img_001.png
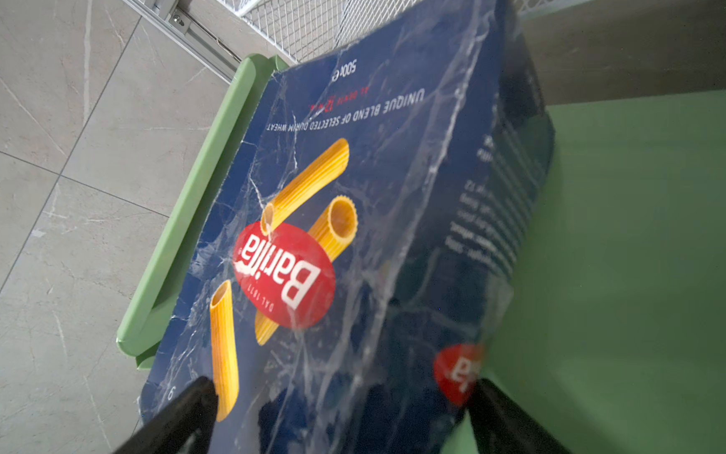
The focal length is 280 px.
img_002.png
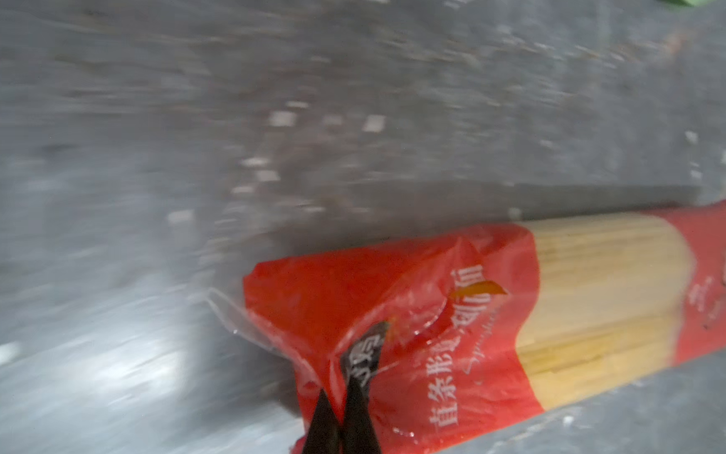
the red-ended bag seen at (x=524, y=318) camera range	0.123 m
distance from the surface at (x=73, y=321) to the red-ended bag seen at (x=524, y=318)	0.166 m
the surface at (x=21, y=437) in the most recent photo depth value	0.080 m
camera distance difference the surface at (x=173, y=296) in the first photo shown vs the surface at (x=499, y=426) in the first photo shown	0.085 m
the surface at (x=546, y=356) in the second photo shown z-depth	0.131 m
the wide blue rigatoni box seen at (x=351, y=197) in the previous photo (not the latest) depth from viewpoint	0.094 m
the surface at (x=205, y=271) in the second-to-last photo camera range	0.151 m
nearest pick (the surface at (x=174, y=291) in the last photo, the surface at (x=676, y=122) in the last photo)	the surface at (x=174, y=291) in the last photo
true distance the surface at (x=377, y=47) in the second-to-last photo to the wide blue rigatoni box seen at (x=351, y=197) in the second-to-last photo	0.060 m
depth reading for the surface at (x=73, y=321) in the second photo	0.083 m
